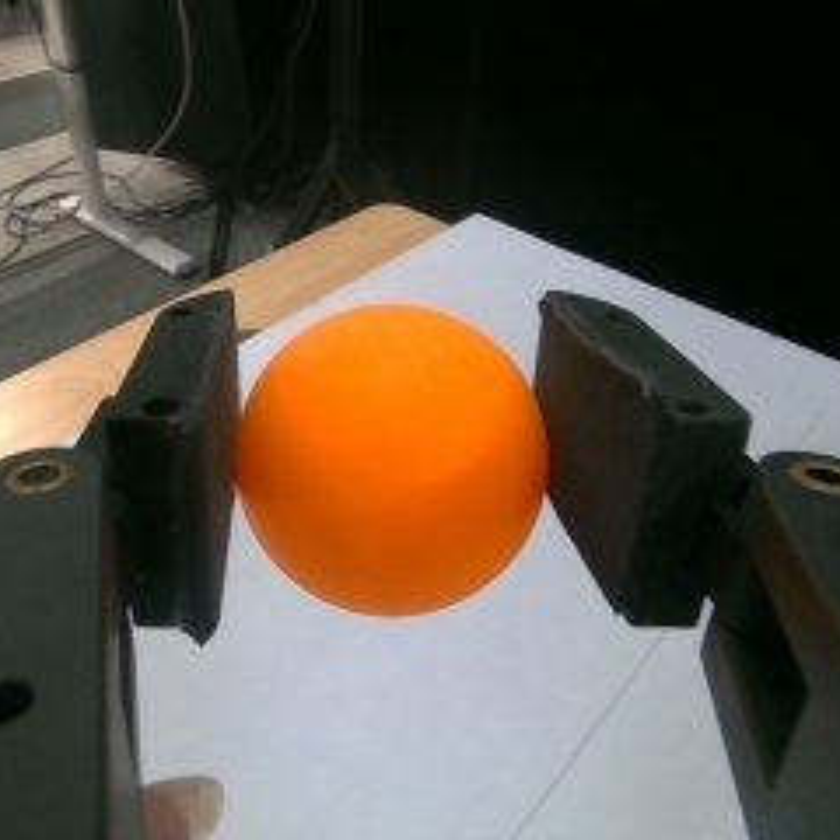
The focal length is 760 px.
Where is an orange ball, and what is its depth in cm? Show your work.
Position in the image: (393, 453)
Edge pixels: (392, 306), (392, 614)
Size in pixels = 614 − 306 = 308 px
Actual size ≈ 4.4 cm
Depth = focal length × actual size / size in pixels = 760 × 4.4 / 308 = 10.9 cm
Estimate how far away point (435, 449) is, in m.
0.100
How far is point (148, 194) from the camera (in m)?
2.206
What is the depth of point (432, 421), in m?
0.100
